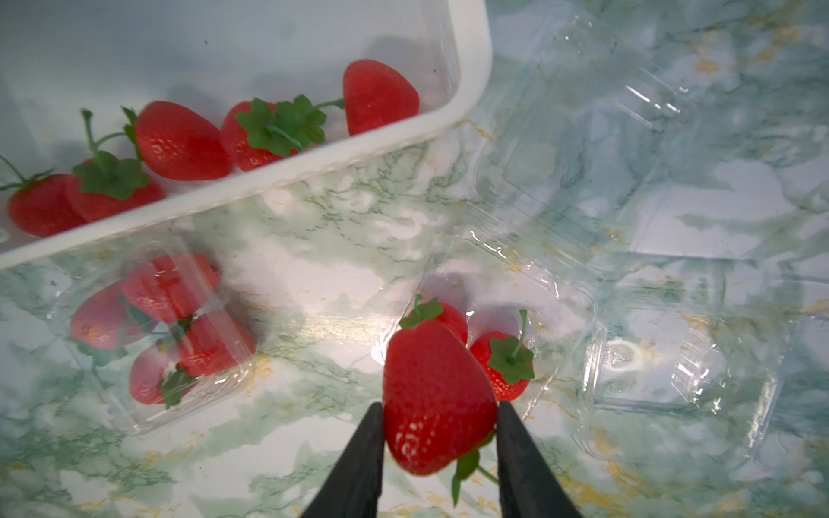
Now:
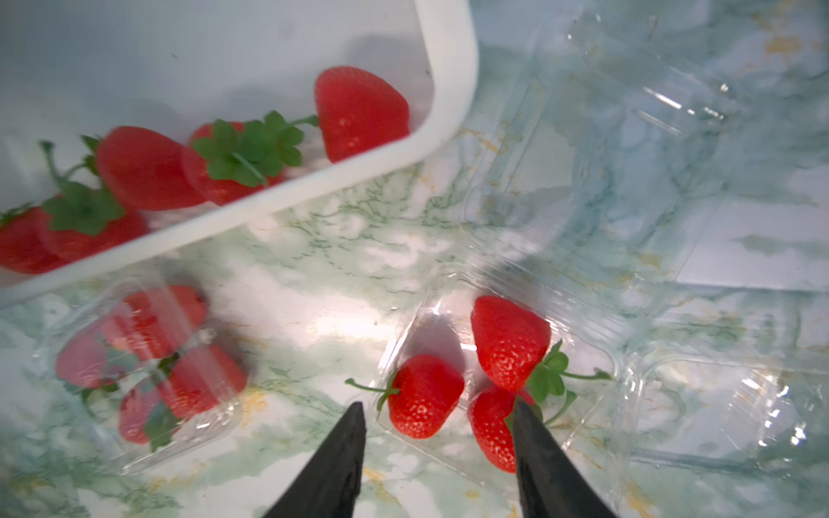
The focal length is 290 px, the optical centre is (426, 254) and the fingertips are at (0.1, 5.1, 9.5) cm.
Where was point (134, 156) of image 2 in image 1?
[170, 128]
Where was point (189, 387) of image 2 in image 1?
[207, 346]
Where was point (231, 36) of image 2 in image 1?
[266, 31]
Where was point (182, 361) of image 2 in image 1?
[201, 321]
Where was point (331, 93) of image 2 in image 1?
[359, 79]
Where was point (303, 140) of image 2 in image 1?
[326, 123]
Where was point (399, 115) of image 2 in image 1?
[413, 104]
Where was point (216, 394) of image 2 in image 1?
[233, 352]
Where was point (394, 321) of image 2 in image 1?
[397, 287]
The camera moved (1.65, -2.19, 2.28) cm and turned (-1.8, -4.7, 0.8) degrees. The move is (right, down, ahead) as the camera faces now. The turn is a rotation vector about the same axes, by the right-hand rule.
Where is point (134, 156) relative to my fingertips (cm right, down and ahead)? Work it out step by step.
Same point in image 1: (170, 128)
Lens distortion: small
Without the rotation = (170, 128) rotated by (1.8, 4.7, -0.8) degrees = (205, 129)
Shift in x = 205 - 134 = 71 px
Pixels from centre = 205 - 426 = -221 px
Depth = (focal length * move right - pixels from centre * move ahead) / shift = (290 * 1.65 - (-221) * 2.28) / 71 = (478.5 - (-503.88)) / 71 = 982.38 / 71 = 13.8 cm
Right of the camera ≈ -14.0 cm
Down from the camera ≈ -4.4 cm
Offset = (right, down, depth) - fingertips = (-14.0, -4.4, 13.8) - (0.1, 5.1, 9.5) = (-14.1, -9.5, 4.3) cm
Between the fingers? no
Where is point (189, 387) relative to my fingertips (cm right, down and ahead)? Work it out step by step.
Same point in image 1: (207, 346)
Lens distortion: small
Without the rotation = (207, 346) rotated by (1.8, 4.7, -0.8) degrees = (245, 334)
Shift in x = 245 - 189 = 56 px
Pixels from centre = 245 - 426 = -181 px
Depth = (focal length * move right - pixels from centre * move ahead) / shift = (290 * 1.65 - (-181) * 2.28) / 56 = (478.5 - (-412.68)) / 56 = 891.18 / 56 = 15.9 cm
Right of the camera ≈ -13.1 cm
Down from the camera ≈ 6.8 cm
Offset = (right, down, depth) - fingertips = (-13.1, 6.8, 15.9) - (0.1, 5.1, 9.5) = (-13.2, 1.7, 6.4) cm
Between the fingers? no
